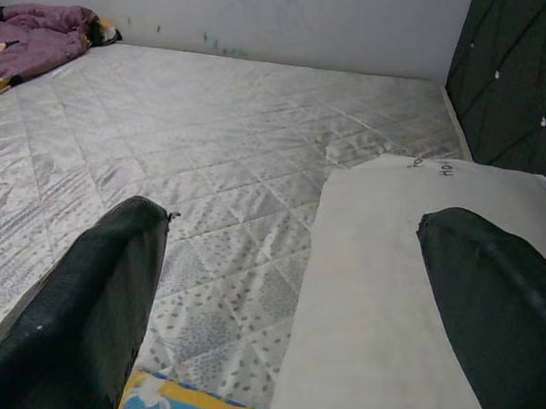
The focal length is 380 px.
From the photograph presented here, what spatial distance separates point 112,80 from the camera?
1106 millimetres

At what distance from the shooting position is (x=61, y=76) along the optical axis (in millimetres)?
1125

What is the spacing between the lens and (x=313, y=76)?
1206 millimetres

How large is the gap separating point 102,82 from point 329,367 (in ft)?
3.489

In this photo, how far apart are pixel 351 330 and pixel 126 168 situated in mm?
569

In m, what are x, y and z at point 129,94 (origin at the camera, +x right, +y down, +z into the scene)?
(-0.387, -0.296, 1.029)

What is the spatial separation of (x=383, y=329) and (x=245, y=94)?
2.854ft

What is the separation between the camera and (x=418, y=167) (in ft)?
1.737

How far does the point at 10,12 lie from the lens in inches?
54.78

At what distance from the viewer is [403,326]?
0.311 meters

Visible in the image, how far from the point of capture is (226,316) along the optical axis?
484 millimetres

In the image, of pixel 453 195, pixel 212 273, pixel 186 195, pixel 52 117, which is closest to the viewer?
pixel 453 195

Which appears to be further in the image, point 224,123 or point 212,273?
point 224,123

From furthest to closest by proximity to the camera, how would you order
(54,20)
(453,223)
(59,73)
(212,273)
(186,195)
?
(54,20), (59,73), (186,195), (212,273), (453,223)

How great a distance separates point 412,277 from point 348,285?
61 millimetres

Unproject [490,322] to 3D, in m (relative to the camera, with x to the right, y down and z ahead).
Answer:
(0.042, 0.023, 0.075)

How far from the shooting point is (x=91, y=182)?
2.297 feet

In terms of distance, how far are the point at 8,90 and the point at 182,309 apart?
0.926 m

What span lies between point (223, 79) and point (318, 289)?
0.898m

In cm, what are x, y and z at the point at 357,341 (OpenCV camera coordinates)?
(6.9, 11.3, 31.9)

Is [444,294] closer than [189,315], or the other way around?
[444,294]

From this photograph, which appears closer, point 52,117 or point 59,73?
point 52,117

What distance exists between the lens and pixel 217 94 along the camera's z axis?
41.65 inches
